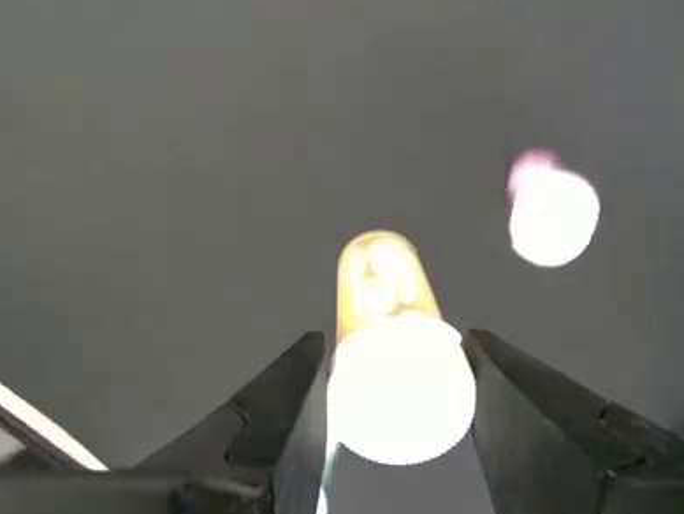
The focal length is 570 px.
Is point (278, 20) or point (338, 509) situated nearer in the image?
point (278, 20)

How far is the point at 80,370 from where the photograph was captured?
0.34 m

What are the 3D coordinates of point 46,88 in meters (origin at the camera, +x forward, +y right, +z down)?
(0.281, -0.148, -0.084)

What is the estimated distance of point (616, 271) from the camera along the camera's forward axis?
0.843ft

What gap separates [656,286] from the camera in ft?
0.84

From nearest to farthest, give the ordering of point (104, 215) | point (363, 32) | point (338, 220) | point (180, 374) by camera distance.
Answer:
point (363, 32)
point (338, 220)
point (104, 215)
point (180, 374)

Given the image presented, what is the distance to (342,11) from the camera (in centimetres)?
24.3

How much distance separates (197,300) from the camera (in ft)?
1.00

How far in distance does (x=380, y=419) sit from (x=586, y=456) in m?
0.04

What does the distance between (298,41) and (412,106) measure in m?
0.06

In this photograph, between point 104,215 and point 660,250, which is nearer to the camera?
point 660,250

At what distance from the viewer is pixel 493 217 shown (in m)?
0.26

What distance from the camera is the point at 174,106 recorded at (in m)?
0.27

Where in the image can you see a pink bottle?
(553, 215)

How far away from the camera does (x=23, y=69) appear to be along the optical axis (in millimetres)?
280

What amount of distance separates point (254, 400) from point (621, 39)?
222mm

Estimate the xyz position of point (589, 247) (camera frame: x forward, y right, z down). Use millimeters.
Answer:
(256, 111, -4)

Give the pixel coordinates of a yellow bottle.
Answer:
[378, 279]

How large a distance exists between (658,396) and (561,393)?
0.24 meters
